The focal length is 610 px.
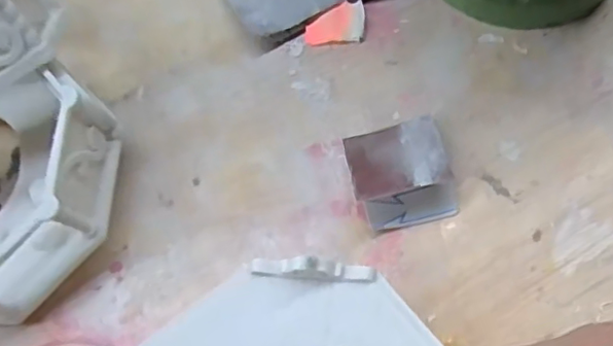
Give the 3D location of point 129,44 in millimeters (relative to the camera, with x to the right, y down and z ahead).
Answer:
(-87, -64, 334)

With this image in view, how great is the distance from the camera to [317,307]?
0.223 metres

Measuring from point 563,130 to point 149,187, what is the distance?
0.641ft

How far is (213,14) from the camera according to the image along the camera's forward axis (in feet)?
1.103

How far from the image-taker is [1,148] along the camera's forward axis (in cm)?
32.0

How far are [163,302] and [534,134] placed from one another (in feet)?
0.603

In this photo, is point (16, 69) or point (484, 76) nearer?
point (16, 69)

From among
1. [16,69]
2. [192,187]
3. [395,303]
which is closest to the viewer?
[395,303]

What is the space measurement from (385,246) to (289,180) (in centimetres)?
5.5

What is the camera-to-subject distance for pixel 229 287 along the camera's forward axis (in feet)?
0.762

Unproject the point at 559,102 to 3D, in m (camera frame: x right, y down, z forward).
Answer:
(0.124, -0.035, 0.286)

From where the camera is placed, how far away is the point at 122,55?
33.1 cm

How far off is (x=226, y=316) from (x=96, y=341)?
7.0cm

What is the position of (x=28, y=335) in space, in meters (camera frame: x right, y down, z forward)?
(-0.112, 0.067, 0.270)

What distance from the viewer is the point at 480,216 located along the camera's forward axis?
10.51 inches

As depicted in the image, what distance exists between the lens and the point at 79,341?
0.873 ft

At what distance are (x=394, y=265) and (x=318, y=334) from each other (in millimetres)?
57

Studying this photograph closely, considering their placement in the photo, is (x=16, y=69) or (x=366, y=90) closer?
(x=16, y=69)

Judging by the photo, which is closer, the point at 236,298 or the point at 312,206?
the point at 236,298

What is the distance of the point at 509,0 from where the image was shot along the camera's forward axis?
0.950 feet

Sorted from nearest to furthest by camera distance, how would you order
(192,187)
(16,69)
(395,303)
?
(395,303), (16,69), (192,187)

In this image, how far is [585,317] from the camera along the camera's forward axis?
0.240 m

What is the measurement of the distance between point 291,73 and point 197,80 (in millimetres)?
46
